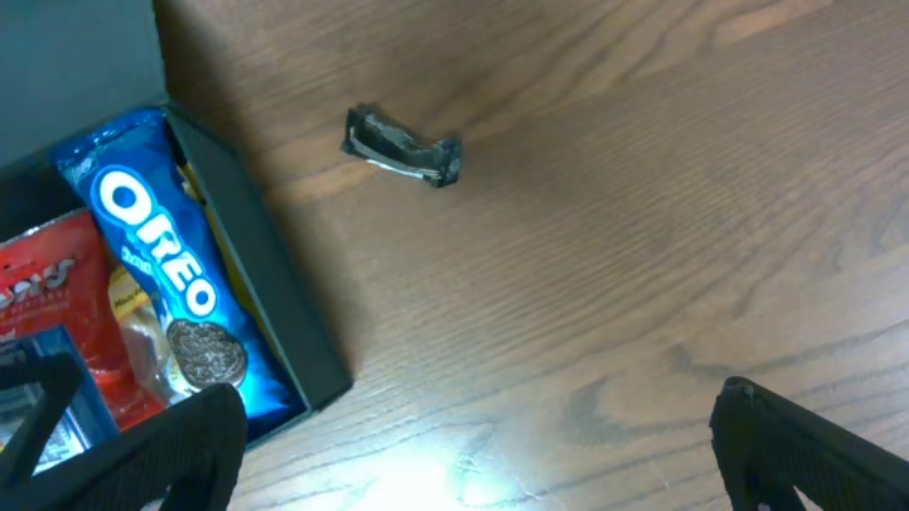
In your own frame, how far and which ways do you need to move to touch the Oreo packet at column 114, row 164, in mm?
Left 179 mm / up 6 mm / forward 159 mm

